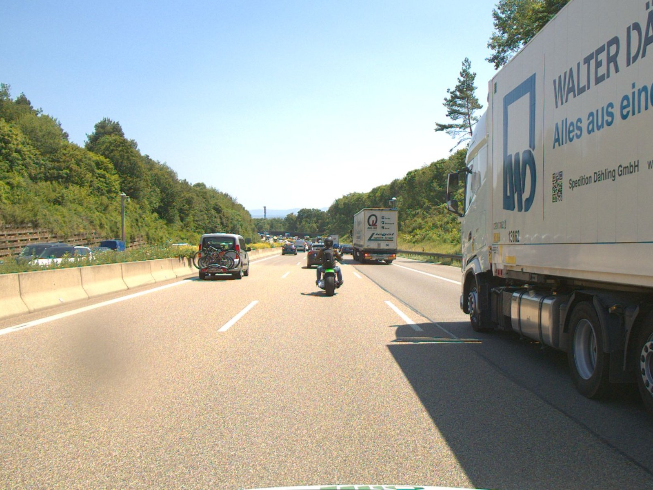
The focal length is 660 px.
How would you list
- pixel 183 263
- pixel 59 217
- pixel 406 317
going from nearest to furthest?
pixel 406 317 < pixel 183 263 < pixel 59 217

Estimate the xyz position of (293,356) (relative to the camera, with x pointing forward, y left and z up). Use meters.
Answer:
(8.61, 0.43, -1.39)

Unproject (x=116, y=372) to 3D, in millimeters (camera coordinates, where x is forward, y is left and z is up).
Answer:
(7628, 2416, -1396)

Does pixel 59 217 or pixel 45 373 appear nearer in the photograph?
pixel 45 373

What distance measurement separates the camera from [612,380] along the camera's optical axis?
6148mm

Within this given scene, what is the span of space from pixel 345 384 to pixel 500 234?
416cm

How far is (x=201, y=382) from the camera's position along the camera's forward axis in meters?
7.12

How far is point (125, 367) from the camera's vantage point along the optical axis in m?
7.93

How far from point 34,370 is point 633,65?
701 centimetres

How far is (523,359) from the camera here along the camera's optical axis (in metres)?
8.57

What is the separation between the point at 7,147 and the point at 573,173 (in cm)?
7620

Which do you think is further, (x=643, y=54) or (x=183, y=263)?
(x=183, y=263)

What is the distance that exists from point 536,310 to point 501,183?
93.4 inches

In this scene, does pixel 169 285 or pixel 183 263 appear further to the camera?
pixel 183 263

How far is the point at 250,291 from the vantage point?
2035 cm

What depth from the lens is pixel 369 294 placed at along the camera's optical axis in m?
19.2

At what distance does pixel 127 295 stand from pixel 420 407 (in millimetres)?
13910

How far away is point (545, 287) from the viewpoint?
9.53m

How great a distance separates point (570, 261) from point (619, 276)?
41.4 inches

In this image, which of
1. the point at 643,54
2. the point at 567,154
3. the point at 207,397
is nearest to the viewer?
the point at 643,54

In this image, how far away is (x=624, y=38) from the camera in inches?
229

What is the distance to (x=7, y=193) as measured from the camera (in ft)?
211

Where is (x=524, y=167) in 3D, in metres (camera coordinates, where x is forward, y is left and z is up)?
(8.66, -2.61, 0.98)
